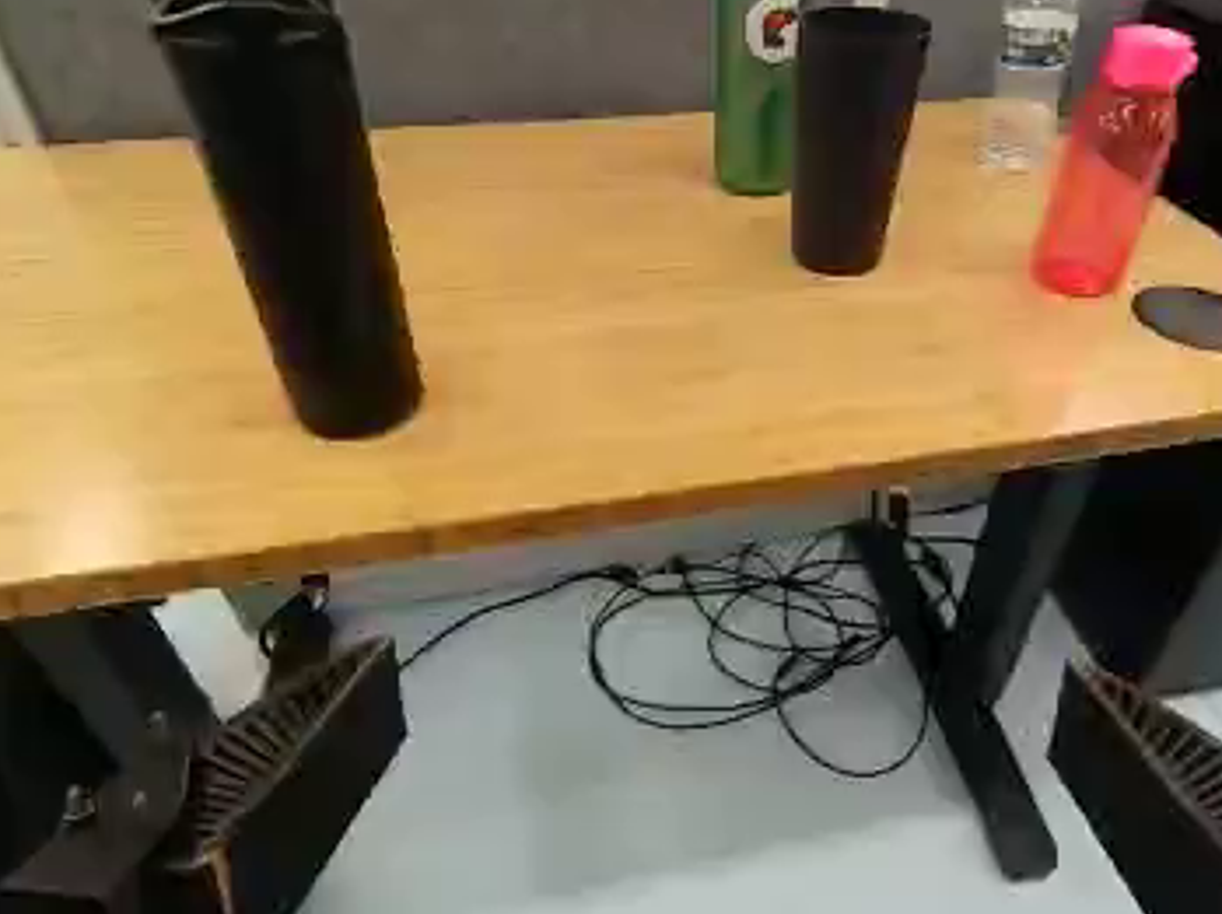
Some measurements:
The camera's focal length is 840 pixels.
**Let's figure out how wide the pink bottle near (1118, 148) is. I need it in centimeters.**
My estimate is 6.5 centimeters.

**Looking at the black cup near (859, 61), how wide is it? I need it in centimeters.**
About 7.2 centimeters, judging by the image.

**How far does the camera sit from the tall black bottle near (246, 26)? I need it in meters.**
Roughly 0.330 meters.

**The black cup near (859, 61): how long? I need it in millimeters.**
I'd say 181 millimeters.

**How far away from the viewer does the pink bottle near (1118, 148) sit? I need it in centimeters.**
Estimated at 55.7 centimeters.

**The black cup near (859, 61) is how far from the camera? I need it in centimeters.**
Roughly 53.2 centimeters.

